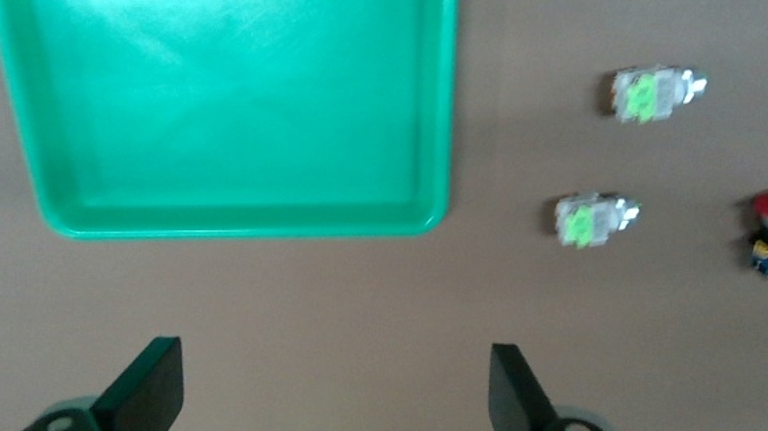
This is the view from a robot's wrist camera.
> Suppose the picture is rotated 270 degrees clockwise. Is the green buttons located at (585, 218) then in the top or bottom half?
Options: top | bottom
top
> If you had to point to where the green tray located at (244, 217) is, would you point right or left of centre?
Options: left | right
left
